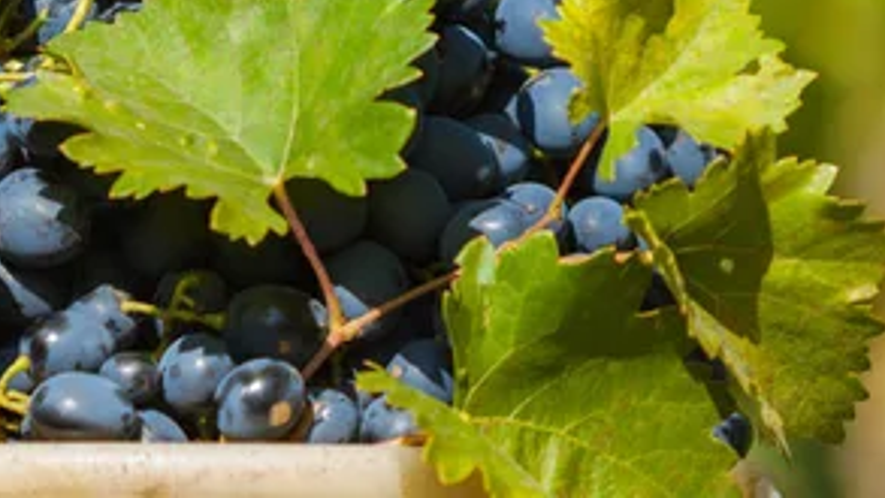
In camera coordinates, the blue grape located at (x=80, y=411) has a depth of 672 mm.
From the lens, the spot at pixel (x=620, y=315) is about 692 mm away.
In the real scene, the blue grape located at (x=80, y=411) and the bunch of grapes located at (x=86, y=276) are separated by 48 mm, point to point.
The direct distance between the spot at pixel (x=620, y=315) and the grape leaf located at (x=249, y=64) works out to 86 mm.
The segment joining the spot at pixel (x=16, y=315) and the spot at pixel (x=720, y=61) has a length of 144 mm.
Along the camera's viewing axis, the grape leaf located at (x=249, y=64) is 713 mm out.
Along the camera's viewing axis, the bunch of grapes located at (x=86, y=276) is 716 mm out.
